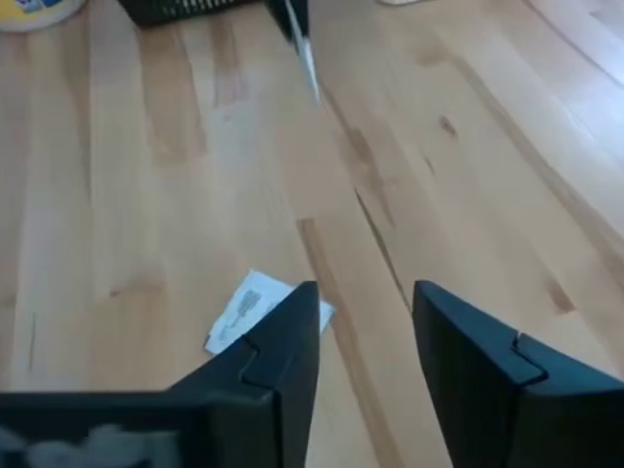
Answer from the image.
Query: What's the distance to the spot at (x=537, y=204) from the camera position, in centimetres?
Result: 26.3 centimetres
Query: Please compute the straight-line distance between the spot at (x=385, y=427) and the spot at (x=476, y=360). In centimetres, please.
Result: 15.6 centimetres
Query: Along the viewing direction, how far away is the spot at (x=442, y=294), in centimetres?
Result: 9.5 centimetres
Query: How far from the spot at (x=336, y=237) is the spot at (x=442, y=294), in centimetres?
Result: 17.3 centimetres
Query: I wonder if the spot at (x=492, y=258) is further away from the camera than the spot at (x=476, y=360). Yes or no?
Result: yes
